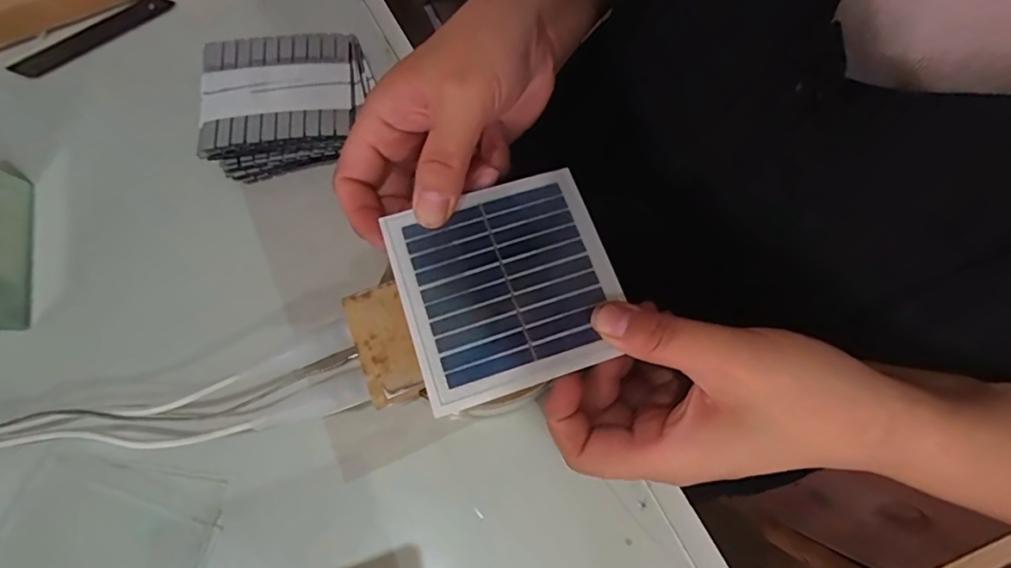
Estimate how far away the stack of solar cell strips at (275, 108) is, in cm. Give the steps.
Edge pixels: (201, 82), (375, 82)
Actual span ~ 10.4 cm
Apparent span = 375 - 201 = 174 px
Focal length ~ 540 px
Distance from the camera = focal length * actual span / apparent span = 540 * 10.4 / 174 = 32.3 cm
